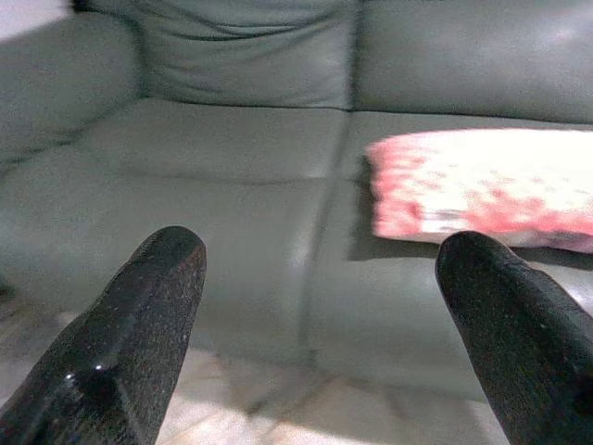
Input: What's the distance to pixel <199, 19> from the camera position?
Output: 0.820 metres.
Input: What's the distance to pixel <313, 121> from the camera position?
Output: 0.806 metres.
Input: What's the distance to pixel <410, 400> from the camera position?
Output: 0.808 metres.
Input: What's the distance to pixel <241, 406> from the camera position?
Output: 0.791 metres.
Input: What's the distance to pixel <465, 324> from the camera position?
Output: 0.089 metres.
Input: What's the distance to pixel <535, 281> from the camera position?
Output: 0.072 metres.
